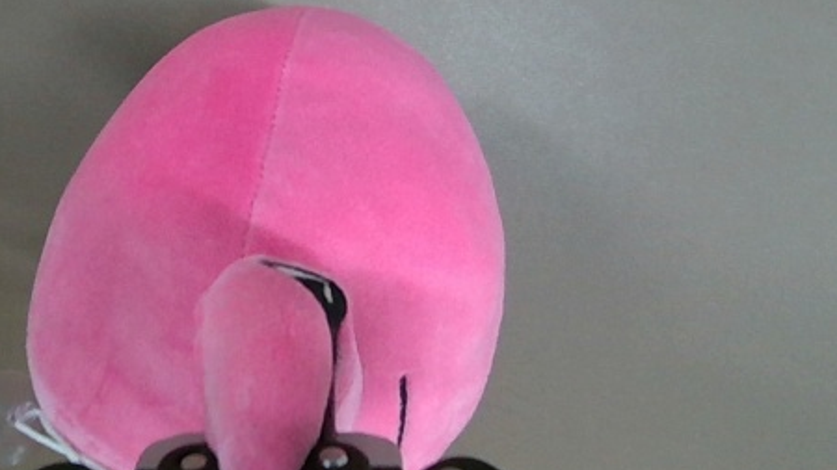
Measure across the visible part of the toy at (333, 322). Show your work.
Physical size ~ 12.2 cm
Endpoints: (100, 133), (462, 427)
Size in pixels = sqrt((462 - 100)**2 + (427 - 133)**2) = 466 px
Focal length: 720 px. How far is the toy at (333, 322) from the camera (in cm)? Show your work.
Depth = focal length * physical size / size in pixels = 720 * 12.2 / 466 = 18.8 cm
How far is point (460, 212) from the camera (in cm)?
18.5
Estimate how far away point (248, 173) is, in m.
0.17
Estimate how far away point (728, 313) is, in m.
0.39
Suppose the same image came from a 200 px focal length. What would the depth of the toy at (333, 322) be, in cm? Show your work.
Depth = focal length * physical size / size in pixels = 200 * 12.2 / 466 = 5.2 cm
